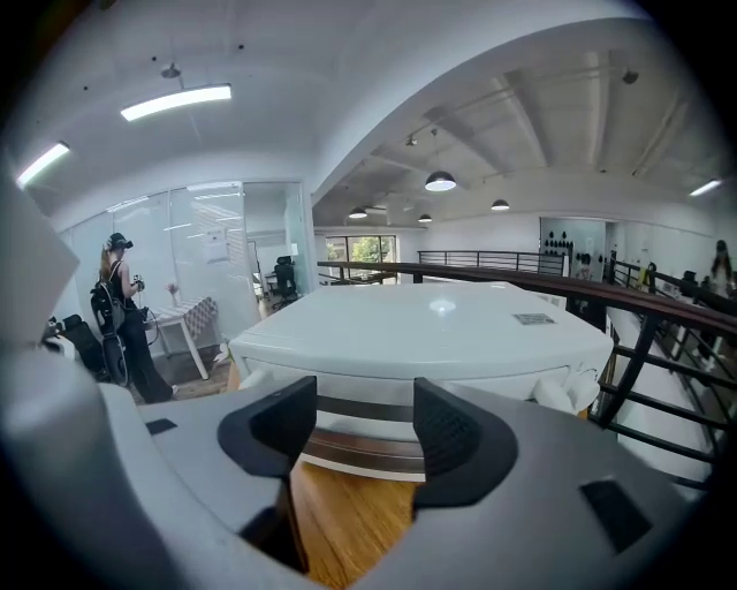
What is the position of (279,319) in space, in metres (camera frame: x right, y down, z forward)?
(-0.119, 0.037, 0.217)

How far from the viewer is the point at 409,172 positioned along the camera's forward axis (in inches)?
158.41

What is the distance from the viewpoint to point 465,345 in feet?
0.452

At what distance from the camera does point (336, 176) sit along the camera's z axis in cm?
211.1

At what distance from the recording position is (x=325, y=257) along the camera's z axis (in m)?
5.453

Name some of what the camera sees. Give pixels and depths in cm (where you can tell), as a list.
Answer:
- handle (364, 410): 12.8 cm
- person (116, 310)

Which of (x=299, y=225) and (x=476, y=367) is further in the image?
(x=299, y=225)

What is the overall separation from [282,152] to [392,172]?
2822mm

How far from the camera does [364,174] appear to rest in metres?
3.996

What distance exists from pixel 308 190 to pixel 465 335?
3.253 m

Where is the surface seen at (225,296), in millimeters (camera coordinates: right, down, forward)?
(-2208, 64, 2245)

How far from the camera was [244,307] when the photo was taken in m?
2.468

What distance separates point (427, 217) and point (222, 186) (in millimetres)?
5869

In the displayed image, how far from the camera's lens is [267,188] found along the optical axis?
97.20 inches

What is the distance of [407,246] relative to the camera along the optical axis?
6.484 meters

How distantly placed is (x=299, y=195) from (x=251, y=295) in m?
1.851

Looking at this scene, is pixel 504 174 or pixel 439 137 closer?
pixel 439 137

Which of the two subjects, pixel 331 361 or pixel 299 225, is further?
pixel 299 225
